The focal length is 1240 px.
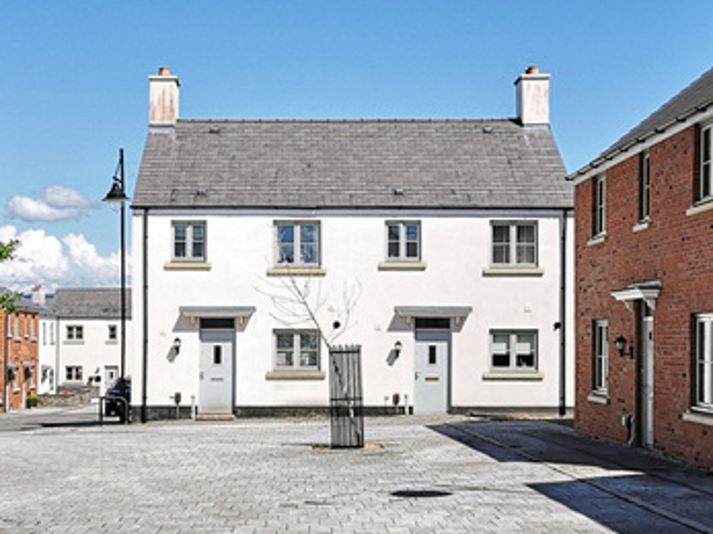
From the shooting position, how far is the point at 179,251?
1466 inches

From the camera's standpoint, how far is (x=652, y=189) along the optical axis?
883 inches

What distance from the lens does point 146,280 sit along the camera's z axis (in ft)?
121

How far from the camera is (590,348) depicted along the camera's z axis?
26992 millimetres

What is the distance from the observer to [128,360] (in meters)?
40.2

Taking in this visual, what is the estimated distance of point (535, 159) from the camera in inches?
1567

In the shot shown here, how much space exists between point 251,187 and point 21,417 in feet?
72.7

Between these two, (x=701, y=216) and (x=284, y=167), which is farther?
(x=284, y=167)

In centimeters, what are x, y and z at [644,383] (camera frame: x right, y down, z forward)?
(531, 214, 2292)

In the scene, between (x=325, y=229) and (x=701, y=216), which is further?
(x=325, y=229)

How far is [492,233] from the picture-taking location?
37833 mm

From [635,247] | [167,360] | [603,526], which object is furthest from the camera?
[167,360]

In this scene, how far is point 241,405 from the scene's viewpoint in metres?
37.0

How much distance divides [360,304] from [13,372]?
38.1m

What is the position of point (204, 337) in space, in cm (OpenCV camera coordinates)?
(-457, 213, 3713)

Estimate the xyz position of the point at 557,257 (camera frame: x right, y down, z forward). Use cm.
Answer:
(612, -28, 3767)

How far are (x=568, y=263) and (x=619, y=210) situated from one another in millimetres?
12965

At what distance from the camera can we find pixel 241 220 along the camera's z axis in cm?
3730

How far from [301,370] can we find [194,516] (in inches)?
897

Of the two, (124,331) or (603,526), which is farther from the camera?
(124,331)

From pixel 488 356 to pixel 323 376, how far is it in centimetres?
502

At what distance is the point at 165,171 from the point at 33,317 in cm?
4308

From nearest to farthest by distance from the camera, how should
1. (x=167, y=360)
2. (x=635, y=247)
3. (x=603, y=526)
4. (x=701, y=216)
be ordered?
1. (x=603, y=526)
2. (x=701, y=216)
3. (x=635, y=247)
4. (x=167, y=360)
